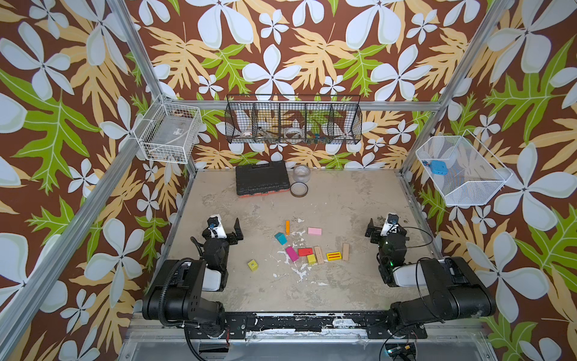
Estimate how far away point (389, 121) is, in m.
1.03
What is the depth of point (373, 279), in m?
0.86
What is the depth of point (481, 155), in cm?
75.4
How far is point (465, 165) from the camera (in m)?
0.83
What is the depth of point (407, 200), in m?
1.13
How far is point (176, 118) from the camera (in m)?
0.95
